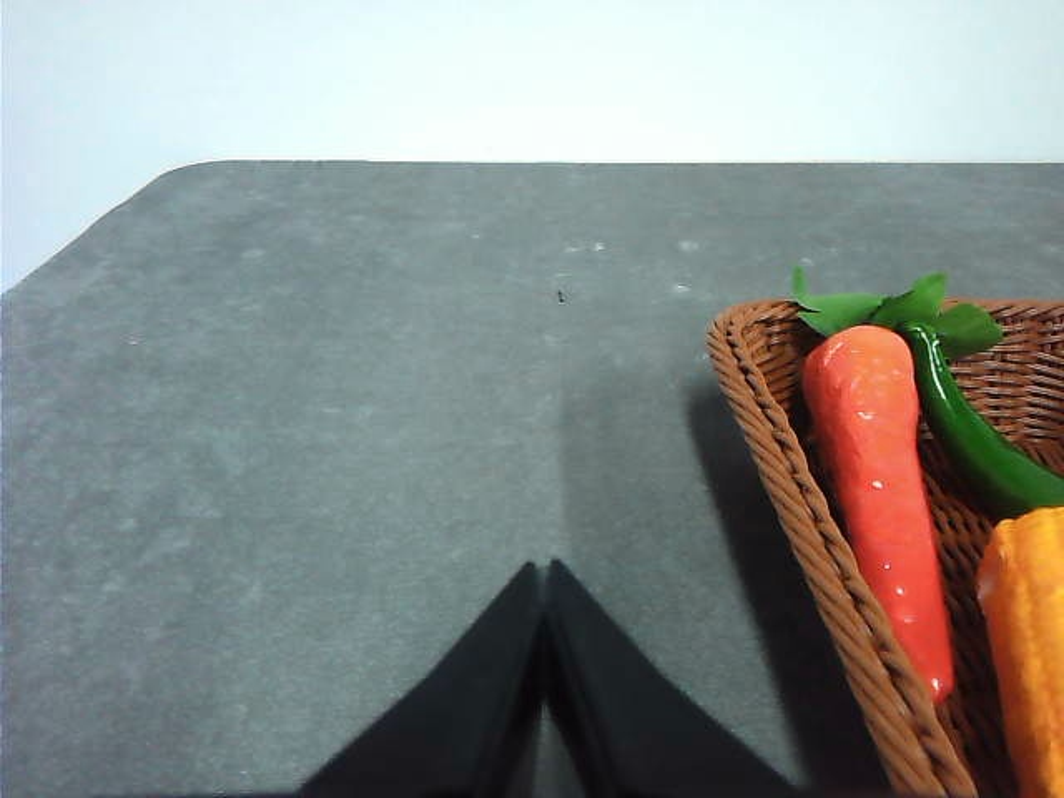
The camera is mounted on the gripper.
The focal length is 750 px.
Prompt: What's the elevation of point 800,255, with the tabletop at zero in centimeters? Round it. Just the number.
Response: 0

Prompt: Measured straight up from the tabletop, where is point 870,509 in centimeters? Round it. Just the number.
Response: 4

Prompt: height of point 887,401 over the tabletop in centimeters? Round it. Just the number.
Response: 6

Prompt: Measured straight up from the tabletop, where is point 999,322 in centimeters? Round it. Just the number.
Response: 6

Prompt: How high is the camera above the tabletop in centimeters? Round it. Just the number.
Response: 21

